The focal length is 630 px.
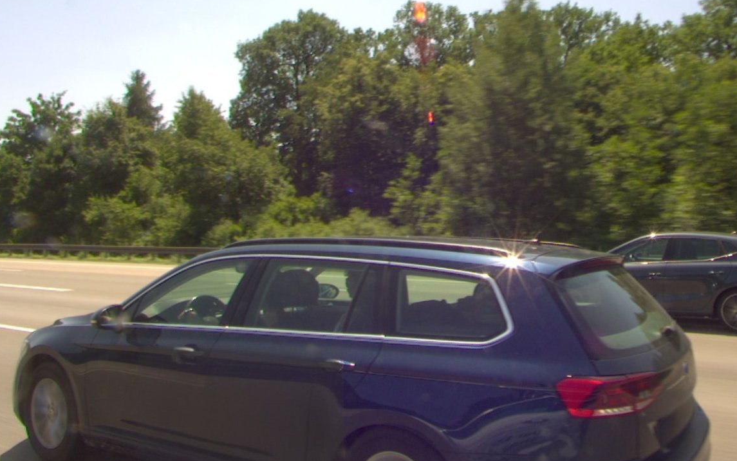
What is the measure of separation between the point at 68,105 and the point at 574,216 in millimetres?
48416

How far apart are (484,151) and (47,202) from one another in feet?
113

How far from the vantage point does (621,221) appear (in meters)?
24.1

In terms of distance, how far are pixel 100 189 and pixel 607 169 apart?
35639 mm

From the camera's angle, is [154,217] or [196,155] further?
[154,217]

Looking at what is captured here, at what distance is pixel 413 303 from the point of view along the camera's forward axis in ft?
9.21

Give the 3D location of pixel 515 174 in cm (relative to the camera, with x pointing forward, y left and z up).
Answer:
(2806, -666, 242)

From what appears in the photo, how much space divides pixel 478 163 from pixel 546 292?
2816 centimetres

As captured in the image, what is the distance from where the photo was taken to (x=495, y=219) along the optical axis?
86.3 feet

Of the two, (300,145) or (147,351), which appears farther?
(300,145)

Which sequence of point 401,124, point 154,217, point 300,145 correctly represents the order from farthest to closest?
1. point 300,145
2. point 401,124
3. point 154,217

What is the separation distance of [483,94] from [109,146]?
33.3 metres

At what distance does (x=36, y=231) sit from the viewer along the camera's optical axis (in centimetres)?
4842

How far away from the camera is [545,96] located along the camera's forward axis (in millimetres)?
29593

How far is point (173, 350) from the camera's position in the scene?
3.57m

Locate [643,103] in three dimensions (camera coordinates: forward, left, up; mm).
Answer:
(32720, -14840, 6584)

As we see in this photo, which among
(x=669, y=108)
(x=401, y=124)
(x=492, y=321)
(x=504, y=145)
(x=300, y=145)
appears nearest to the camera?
(x=492, y=321)

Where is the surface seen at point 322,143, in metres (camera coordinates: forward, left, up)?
(44.94, 3.10, 5.87)

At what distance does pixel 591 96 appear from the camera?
37.9 meters

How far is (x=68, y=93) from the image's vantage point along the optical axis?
192 feet

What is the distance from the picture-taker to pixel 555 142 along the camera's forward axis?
25378mm

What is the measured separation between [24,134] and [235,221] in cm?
2526

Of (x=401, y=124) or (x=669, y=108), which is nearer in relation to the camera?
(x=669, y=108)
